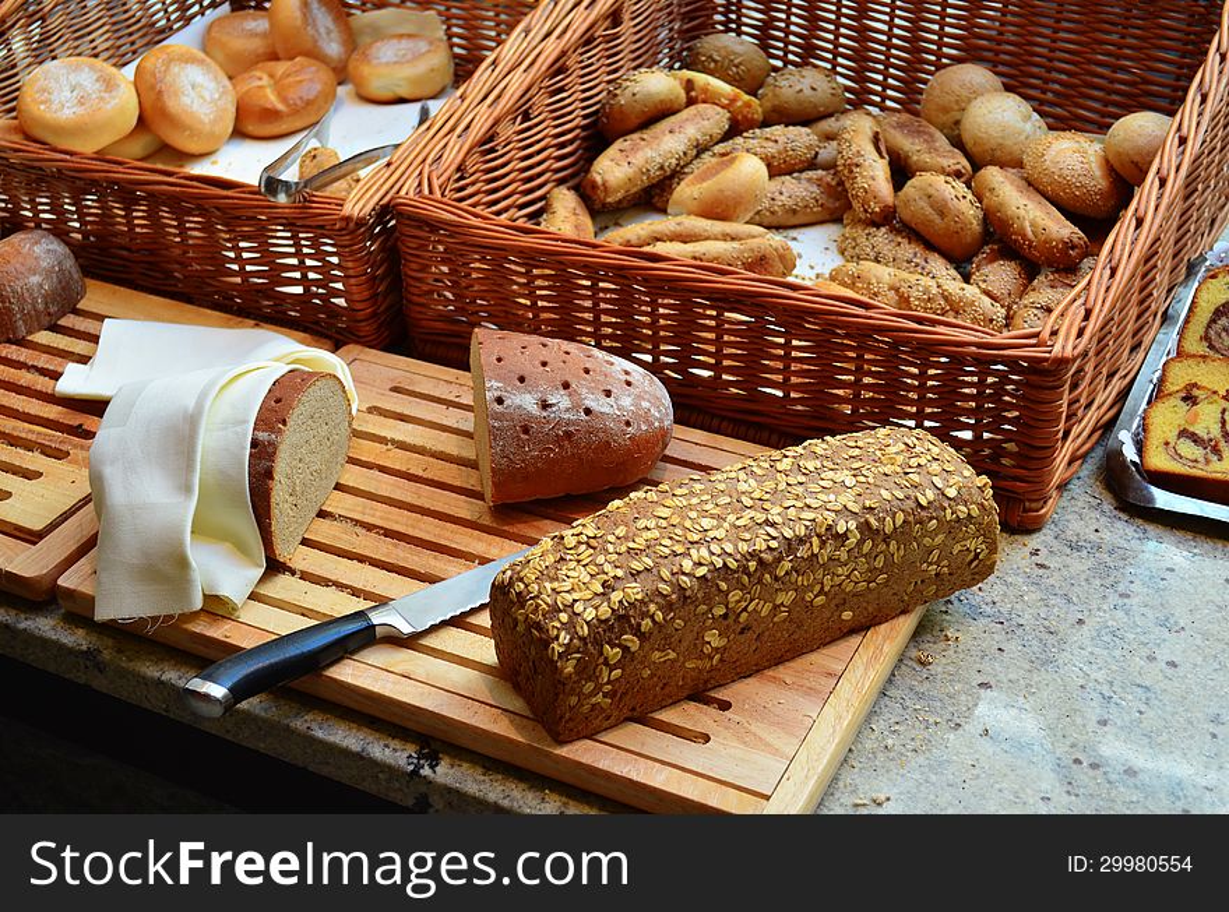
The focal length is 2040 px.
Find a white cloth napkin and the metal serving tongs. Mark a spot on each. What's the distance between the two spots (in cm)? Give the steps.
White cloth napkin: at (179, 460), depth ~ 121.4 cm
Metal serving tongs: at (328, 173), depth ~ 143.2 cm
Difference across the image ~ 20.9 cm
Depth difference = 143.2 - 121.4 = 21.8 cm
Total distance = sqrt(difference across the image**2 + depth difference**2) = sqrt(20.9**2 + 21.8**2) = 30.2 cm
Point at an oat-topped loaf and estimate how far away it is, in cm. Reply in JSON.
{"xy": [738, 571], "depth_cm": 113.6}
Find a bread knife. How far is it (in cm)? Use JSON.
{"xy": [335, 638], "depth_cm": 116.2}
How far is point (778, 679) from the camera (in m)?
1.169
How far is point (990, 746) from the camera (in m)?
1.160
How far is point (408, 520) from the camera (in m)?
1.286
